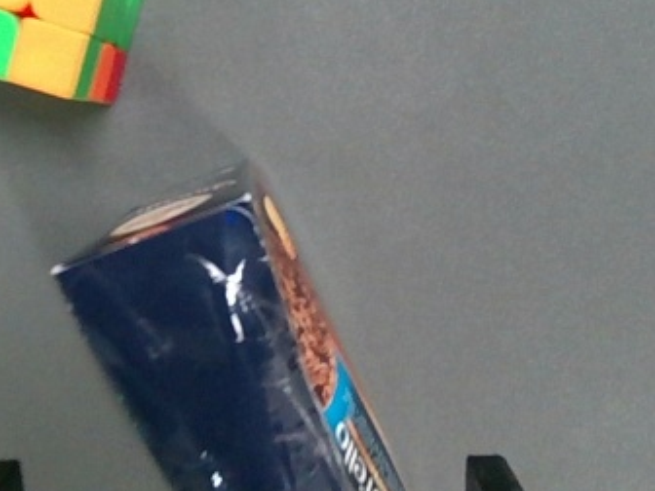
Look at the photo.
1. Distance of the box at column 260, row 441 from the lens in centimetres?
The box at column 260, row 441 appears at a camera distance of 14.3cm.
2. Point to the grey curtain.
I can't tell, because I don't see any grey curtain.
